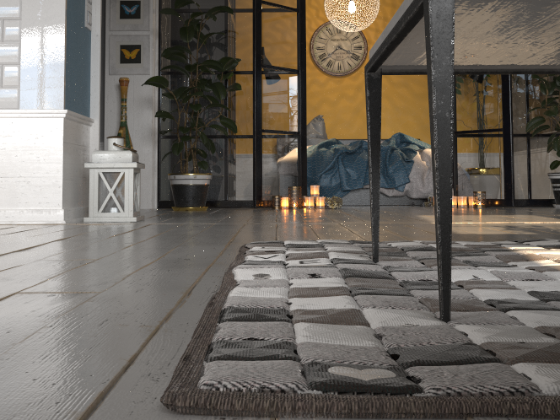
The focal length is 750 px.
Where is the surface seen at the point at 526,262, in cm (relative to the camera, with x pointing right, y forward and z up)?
(55, 169, -12)

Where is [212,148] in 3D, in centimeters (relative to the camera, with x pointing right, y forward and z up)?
(-56, 625, 51)

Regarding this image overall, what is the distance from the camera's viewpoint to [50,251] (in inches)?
89.3

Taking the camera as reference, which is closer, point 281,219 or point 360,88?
point 281,219

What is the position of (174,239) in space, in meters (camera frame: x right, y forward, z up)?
(-0.38, 2.72, -0.11)

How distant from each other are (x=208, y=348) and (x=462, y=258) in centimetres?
105

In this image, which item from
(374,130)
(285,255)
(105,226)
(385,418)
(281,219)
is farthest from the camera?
(281,219)

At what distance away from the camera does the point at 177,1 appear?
6.21m

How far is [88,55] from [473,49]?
132 inches

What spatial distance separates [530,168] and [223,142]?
9.04ft

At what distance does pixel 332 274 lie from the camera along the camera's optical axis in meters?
1.43

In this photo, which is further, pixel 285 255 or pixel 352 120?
pixel 352 120

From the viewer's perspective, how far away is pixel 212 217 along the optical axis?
15.1ft

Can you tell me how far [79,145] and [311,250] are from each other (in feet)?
8.76

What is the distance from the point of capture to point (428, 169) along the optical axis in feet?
23.4

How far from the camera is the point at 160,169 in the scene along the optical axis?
21.9ft

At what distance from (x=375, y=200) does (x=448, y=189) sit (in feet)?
2.28

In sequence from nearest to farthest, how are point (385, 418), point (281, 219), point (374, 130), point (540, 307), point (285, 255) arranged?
point (385, 418) → point (540, 307) → point (374, 130) → point (285, 255) → point (281, 219)

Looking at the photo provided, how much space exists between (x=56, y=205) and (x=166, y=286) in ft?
8.63

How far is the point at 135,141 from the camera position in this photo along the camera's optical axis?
6.51m

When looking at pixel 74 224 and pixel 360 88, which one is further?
pixel 360 88

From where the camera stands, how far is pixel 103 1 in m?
6.71

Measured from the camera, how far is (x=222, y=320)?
0.99 meters
